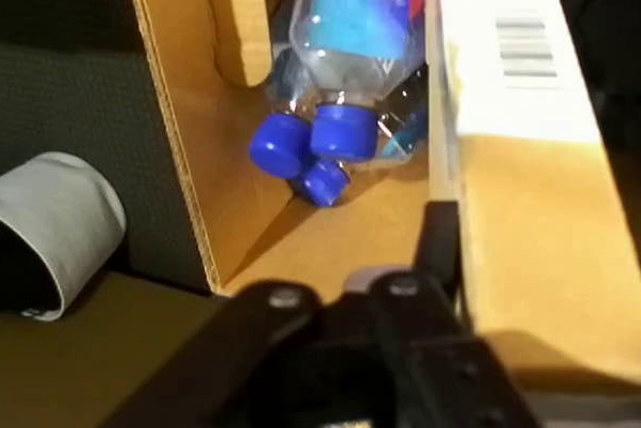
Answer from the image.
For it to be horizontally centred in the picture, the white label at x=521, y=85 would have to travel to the left.
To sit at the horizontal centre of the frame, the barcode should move left.
